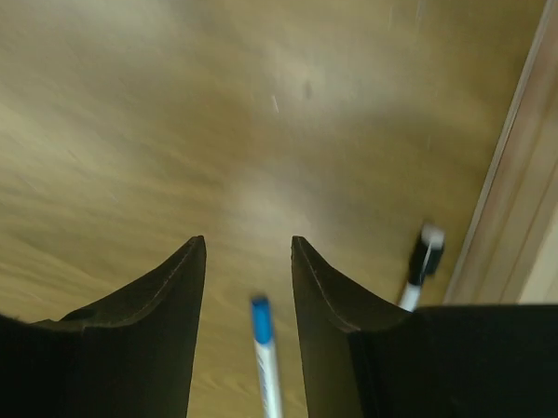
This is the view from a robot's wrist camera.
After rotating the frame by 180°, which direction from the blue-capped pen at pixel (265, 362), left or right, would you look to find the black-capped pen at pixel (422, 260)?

left

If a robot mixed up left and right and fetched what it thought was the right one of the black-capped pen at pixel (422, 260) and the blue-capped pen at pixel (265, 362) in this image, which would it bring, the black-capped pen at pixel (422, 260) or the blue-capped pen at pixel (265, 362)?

the blue-capped pen

